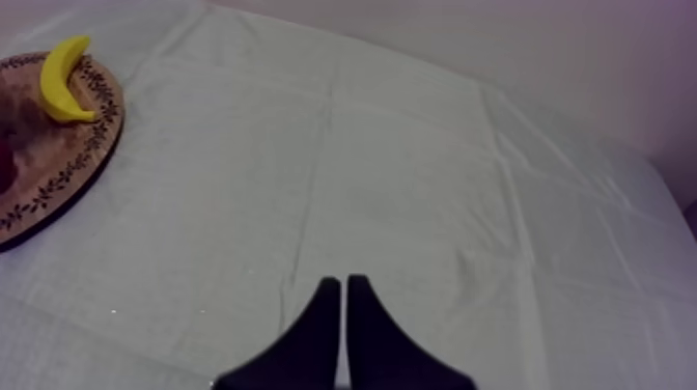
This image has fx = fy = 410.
If you measured from the camera, how much farther would the spot at pixel (583, 305) be than the spot at pixel (186, 243)?
Answer: 5.4 centimetres
In terms of distance to the camera, which is greater: the spot at pixel (216, 161) or the spot at pixel (128, 209)?
Answer: The spot at pixel (216, 161)
What's the distance from my viewpoint to the yellow banana @ (65, 77)?
Answer: 35.0 centimetres
Give me the depth of the spot at pixel (640, 26).
Answer: 50.6 centimetres
depth of the spot at pixel (674, 130)
Answer: 62.0 centimetres
